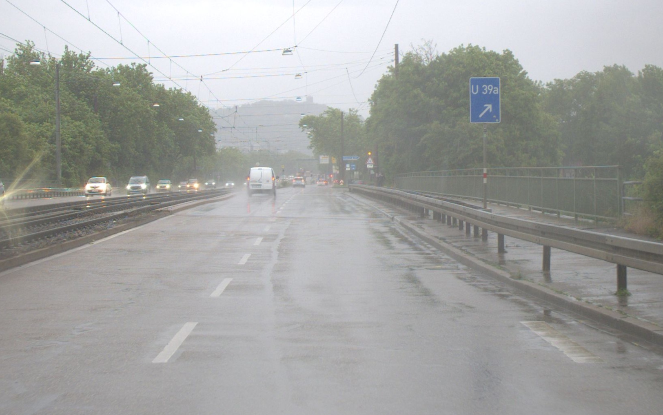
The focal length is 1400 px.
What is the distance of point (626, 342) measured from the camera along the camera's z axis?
12727 mm

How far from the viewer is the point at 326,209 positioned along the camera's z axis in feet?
91.4

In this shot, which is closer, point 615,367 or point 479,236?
point 615,367

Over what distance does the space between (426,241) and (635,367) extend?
1656 cm

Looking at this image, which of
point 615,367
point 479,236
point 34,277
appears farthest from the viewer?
point 479,236

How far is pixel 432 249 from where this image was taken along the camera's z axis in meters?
27.8

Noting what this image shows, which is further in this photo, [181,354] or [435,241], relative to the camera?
[435,241]

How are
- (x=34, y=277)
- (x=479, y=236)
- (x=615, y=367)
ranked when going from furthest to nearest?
(x=479, y=236) → (x=34, y=277) → (x=615, y=367)

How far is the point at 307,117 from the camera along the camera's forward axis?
27674 millimetres

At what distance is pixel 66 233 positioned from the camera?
3044 cm

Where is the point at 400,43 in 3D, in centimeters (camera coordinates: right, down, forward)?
(136, -321, 2763)

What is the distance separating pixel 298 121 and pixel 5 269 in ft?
28.9

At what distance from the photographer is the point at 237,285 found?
60.3 feet

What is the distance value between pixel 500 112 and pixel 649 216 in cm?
385

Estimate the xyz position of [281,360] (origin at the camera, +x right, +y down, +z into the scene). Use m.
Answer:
(-0.40, 1.20, 11.08)

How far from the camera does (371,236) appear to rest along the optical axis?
91.2 ft

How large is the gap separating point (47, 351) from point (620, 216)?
19.9 metres

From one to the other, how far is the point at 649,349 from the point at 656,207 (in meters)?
19.1

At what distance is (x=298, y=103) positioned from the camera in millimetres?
27731

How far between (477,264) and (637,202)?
4664 mm

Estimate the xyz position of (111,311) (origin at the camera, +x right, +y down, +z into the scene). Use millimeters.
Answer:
(-2413, 1123, 15322)

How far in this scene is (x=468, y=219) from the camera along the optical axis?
33152mm

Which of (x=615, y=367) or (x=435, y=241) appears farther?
(x=435, y=241)
